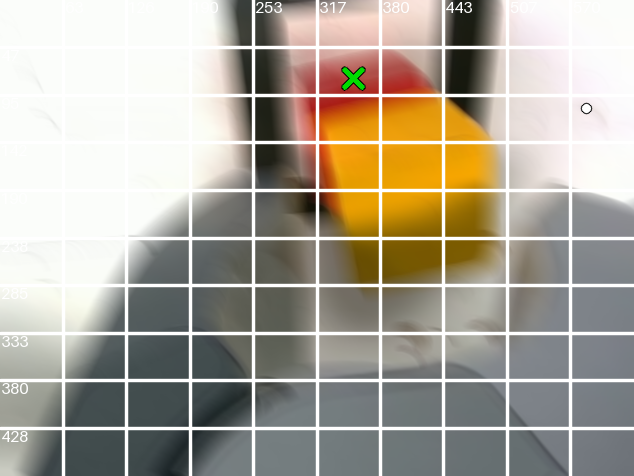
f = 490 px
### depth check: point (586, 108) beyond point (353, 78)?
yes

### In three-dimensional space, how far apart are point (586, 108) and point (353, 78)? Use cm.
about 10.7 cm

